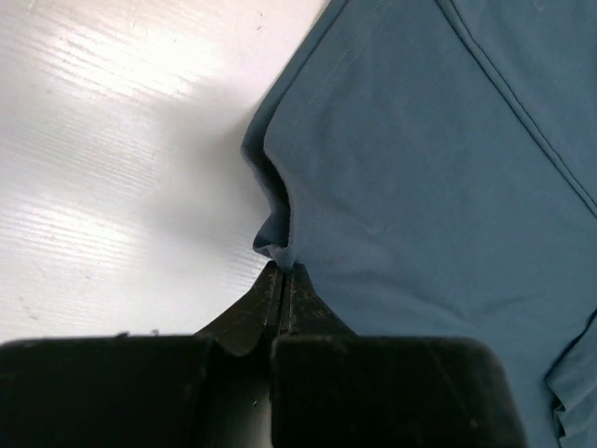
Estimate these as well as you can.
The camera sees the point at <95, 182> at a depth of 20.5 centimetres.
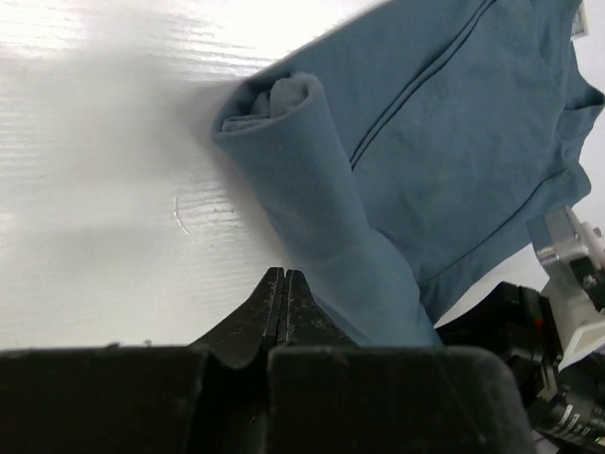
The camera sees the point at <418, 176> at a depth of 27.6 centimetres.
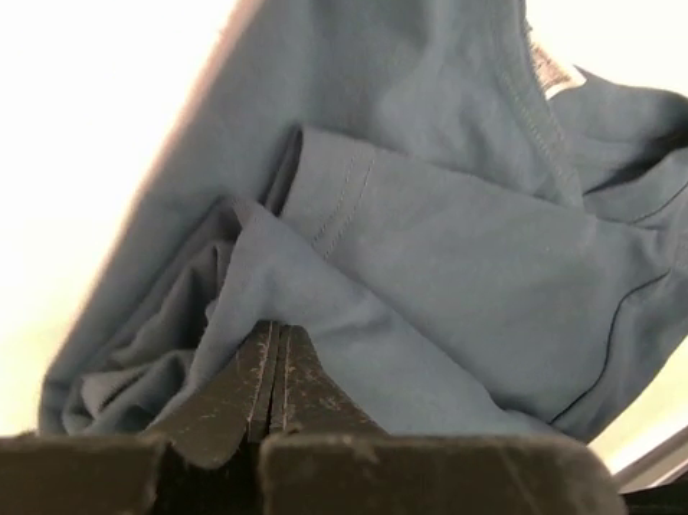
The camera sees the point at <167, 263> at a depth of 14.9 centimetres.
